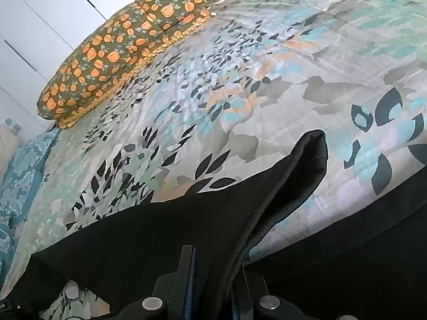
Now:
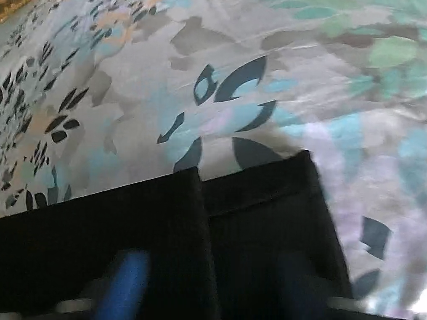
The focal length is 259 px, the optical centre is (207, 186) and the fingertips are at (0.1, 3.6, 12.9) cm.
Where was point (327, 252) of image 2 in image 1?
out of view
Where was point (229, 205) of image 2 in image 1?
out of view
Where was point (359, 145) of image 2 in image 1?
out of view
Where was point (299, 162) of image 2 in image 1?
out of view
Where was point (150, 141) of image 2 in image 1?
[338, 169]
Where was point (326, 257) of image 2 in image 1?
out of view
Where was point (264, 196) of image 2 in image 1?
out of view
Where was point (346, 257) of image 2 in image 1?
out of view
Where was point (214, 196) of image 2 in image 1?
[423, 187]
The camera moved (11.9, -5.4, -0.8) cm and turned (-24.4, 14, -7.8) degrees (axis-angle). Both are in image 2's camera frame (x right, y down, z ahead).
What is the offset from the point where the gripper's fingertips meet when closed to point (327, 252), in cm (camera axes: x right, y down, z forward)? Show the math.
Same point in image 1: out of view, so can't triangulate
Depth: about 13.6 cm
Right of the camera: about 7.0 cm
Down from the camera: about 3.9 cm
Offset = (right, down, depth) - fingertips = (7.0, 3.9, 13.6) - (0.1, 3.6, 12.9) = (6.9, 0.3, 0.7) cm
Between the fingers? no
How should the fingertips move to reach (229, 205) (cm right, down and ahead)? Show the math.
Same point in image 1: out of view, so can't triangulate
Depth: about 16.5 cm
Right of the camera = (x - centre x) * depth / focal length = (229 - 207) * 16.5 / 259 = 1.4 cm
Down from the camera = (y - centre y) * depth / focal length = (205 - 186) * 16.5 / 259 = 1.2 cm
Offset = (right, down, depth) - fingertips = (1.4, 1.2, 16.5) - (0.1, 3.6, 12.9) = (1.3, -2.4, 3.6) cm
Between the fingers? no
